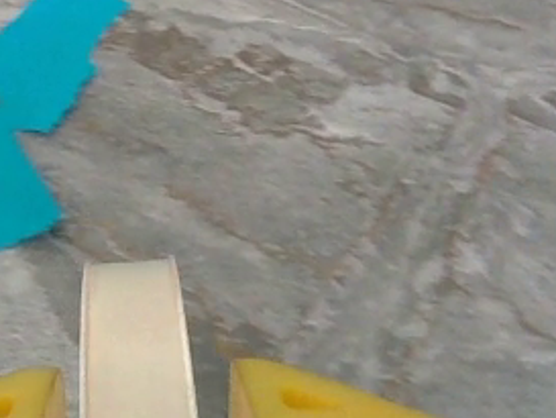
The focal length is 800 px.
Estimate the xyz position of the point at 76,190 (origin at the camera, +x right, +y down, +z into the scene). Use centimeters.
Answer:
(-8.3, -0.7, 32.1)

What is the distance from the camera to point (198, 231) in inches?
12.41

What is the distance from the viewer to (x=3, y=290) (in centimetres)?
29.9

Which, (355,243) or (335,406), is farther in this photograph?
(355,243)

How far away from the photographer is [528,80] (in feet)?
1.171

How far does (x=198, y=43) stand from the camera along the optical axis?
0.360m

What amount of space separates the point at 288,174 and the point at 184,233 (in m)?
0.049

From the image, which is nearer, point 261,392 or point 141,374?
point 261,392

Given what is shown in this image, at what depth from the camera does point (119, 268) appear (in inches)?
7.31

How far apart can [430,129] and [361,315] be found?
88 millimetres

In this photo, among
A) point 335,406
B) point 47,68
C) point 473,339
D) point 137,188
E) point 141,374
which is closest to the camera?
point 335,406

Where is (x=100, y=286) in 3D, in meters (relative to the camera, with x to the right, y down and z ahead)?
(-0.040, 0.018, 0.180)

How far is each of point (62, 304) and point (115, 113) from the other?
8.9 centimetres

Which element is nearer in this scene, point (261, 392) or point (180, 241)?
point (261, 392)

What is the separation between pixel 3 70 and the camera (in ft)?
1.137

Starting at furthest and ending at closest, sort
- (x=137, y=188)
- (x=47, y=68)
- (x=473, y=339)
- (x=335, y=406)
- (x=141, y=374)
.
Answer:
(x=47, y=68) → (x=137, y=188) → (x=473, y=339) → (x=141, y=374) → (x=335, y=406)

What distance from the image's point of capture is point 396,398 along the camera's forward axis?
0.952 feet

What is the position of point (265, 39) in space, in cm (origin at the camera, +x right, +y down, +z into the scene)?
(-0.6, -7.7, 36.2)

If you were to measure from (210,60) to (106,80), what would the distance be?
48 millimetres

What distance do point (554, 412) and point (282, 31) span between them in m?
0.186

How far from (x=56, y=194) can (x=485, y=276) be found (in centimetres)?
16.8

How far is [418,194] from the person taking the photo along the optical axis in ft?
1.077

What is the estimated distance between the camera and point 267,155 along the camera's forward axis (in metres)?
0.333
